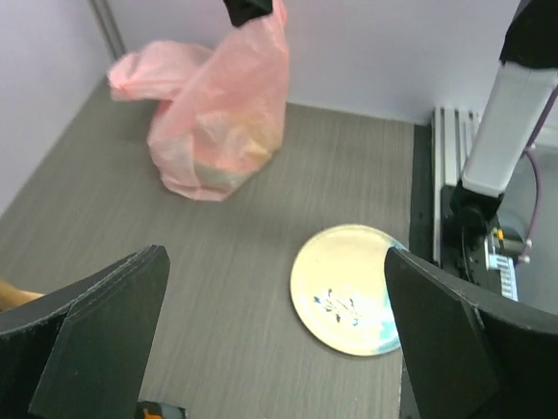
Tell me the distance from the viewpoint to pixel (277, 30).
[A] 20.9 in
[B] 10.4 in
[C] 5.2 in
A
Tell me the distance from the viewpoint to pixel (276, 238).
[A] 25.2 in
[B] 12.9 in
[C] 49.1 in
A
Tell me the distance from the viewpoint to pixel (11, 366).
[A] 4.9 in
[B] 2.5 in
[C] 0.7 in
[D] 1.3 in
B
